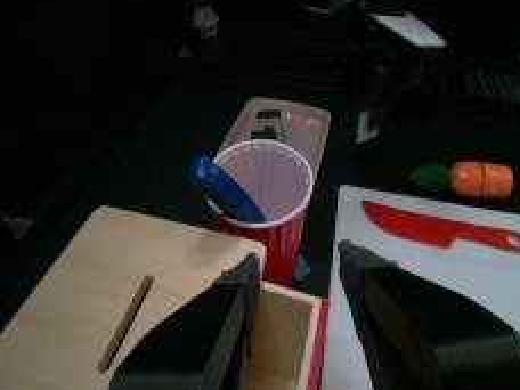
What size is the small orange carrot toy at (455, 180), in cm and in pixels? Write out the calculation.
Actual size ≈ 12.1 cm
Edge pixels: (413, 180), (512, 180)
Apparent size = 512 - 413 = 99 px
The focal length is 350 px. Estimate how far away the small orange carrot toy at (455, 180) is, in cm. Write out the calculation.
Distance from the camera = focal length × actual size / apparent size = 350 × 12.1 / 99 = 42.8 cm
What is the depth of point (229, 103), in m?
0.607
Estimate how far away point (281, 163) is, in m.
0.343
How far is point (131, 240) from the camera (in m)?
0.253
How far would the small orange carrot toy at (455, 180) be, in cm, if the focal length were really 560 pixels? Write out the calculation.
Distance from the camera = focal length × actual size / apparent size = 560 × 12.1 / 99 = 68.4 cm
